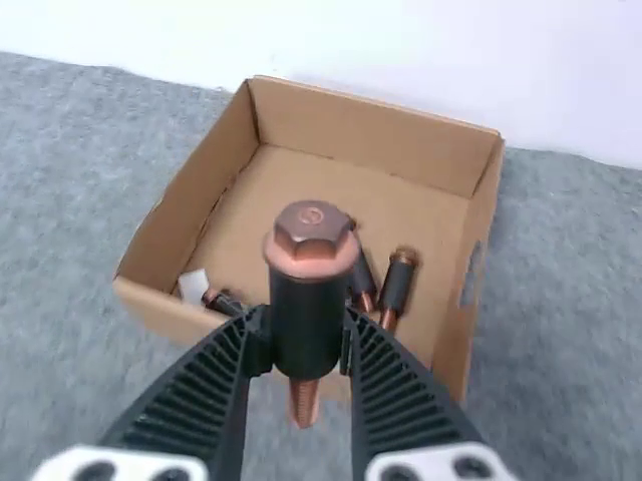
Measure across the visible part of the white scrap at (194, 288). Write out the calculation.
Physical size ≈ 2.0 cm
Edge pixels: (179, 293), (208, 285)
Size in the image = sqrt((208 - 179)^2 + (293 - 285)^2) = 30 px
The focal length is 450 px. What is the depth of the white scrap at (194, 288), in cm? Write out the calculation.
Distance = focal length * physical size / size in the image = 450 * 2.0 / 30 = 30.0 cm
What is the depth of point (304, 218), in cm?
10.2
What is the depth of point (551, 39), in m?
0.322
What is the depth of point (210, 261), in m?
0.325
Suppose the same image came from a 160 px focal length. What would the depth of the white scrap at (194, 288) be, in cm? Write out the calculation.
Distance = focal length * physical size / size in the image = 160 * 2.0 / 30 = 10.7 cm
